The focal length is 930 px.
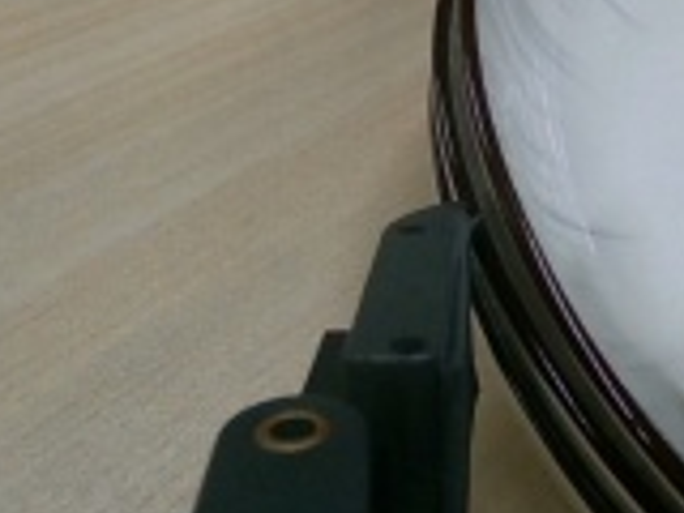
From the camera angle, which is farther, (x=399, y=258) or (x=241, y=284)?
(x=241, y=284)

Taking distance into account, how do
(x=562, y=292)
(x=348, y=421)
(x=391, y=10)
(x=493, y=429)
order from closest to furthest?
(x=348, y=421) → (x=562, y=292) → (x=493, y=429) → (x=391, y=10)

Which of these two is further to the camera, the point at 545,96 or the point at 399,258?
the point at 545,96

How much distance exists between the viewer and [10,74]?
0.536 ft

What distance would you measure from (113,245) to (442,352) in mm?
87

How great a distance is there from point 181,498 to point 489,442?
0.043m

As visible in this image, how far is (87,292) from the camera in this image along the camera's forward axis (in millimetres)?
144

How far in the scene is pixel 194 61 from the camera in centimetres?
17.1

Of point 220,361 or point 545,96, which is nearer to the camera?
point 220,361

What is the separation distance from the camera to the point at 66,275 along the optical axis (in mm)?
145

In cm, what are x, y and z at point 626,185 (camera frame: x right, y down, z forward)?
(5.2, -1.3, 16.2)

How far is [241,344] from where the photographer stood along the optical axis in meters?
0.143

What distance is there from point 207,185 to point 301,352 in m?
0.033

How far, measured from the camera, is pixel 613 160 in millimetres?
164

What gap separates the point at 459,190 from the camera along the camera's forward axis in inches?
4.20

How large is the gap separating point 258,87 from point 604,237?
6.7 centimetres

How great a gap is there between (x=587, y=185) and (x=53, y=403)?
0.298 ft

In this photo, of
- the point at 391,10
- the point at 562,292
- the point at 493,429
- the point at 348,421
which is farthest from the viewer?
the point at 391,10

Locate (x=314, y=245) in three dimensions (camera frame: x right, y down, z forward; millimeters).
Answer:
(-4, -2, 154)

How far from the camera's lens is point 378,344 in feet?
0.245

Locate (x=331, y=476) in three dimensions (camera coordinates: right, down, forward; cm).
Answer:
(0.0, 1.5, 6.4)

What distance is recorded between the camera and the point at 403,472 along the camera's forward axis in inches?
2.93
